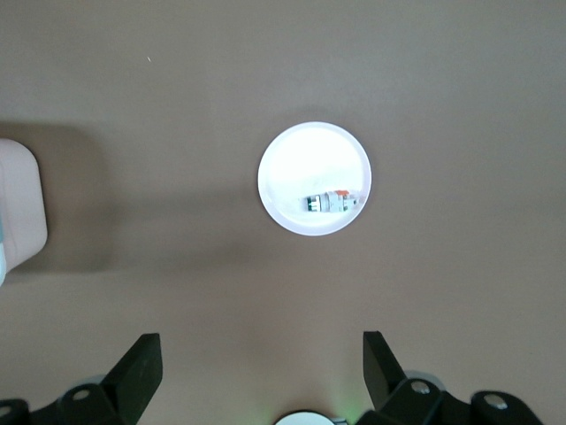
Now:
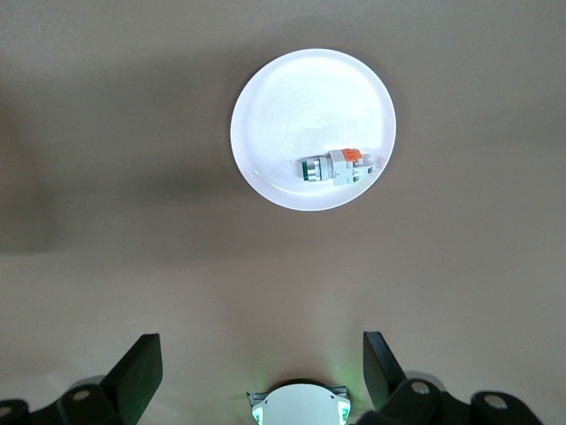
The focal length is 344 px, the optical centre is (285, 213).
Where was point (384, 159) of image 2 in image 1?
[364, 197]
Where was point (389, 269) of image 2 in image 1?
[376, 291]
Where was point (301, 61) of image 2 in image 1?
[306, 130]
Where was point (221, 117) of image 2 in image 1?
[251, 166]
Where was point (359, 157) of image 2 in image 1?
[347, 193]
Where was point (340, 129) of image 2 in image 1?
[333, 176]
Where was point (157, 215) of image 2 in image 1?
[196, 241]
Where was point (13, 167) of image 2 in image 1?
[96, 201]
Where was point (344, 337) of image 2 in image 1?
[343, 361]
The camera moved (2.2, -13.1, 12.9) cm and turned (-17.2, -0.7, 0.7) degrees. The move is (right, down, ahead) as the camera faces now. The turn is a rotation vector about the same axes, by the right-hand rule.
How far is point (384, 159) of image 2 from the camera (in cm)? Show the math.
Match in image 1: (364, 197)
Lens distortion: small
Without the rotation = (364, 197) rotated by (17.2, 0.7, -0.7) degrees = (373, 87)
Disparity in y = 87 - 159 = -72 px
Pixels from centre = 87 - 213 = -126 px
Depth = (focal length × move down - pixels from centre × move ahead) / disparity = (344 × (-13.1) - (-126) × 12.9) / (-72) = (-4506.4 - (-1625.4)) / (-72) = -2881 / (-72) = 40.0 cm
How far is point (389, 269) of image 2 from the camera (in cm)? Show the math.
Match in image 1: (376, 291)
Lens distortion: small
Without the rotation = (376, 291) rotated by (17.2, 0.7, -0.7) degrees = (379, 185)
Disparity in y = 185 - 269 = -84 px
Pixels from centre = 185 - 213 = -28 px
Depth = (focal length × move down - pixels from centre × move ahead) / disparity = (344 × (-13.1) - (-28) × 12.9) / (-84) = (-4506.4 - (-361.2)) / (-84) = -4145.2 / (-84) = 49.3 cm
